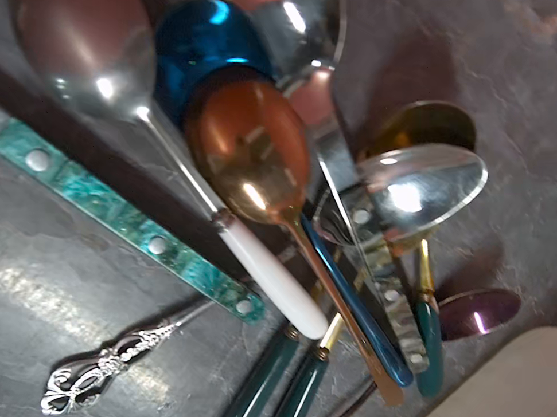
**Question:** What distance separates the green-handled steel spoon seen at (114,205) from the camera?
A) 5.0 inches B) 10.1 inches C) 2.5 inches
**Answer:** A) 5.0 inches

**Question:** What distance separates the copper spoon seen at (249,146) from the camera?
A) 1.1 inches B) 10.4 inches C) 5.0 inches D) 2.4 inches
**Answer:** C) 5.0 inches

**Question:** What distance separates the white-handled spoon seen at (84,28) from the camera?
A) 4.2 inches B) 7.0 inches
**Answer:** A) 4.2 inches

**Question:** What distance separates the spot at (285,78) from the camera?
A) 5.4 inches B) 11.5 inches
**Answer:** A) 5.4 inches

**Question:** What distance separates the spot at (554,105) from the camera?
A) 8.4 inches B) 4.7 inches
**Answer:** A) 8.4 inches

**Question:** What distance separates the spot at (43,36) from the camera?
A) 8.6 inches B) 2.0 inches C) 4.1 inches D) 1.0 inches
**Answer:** C) 4.1 inches

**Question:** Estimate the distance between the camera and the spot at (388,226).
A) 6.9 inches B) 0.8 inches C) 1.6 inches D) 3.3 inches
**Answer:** A) 6.9 inches

